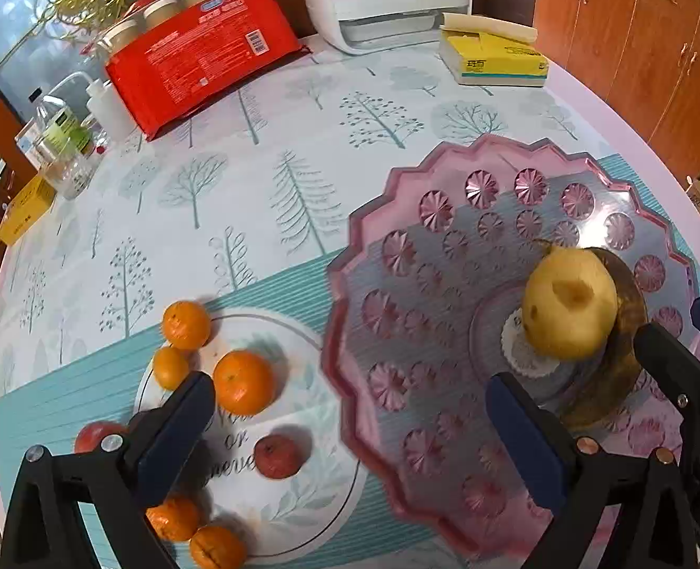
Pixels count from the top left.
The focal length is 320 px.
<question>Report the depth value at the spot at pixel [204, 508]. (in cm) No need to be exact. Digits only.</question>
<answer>18</answer>
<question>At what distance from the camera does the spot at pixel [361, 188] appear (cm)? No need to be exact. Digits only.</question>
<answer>29</answer>
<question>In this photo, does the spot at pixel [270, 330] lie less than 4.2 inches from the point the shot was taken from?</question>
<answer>no</answer>
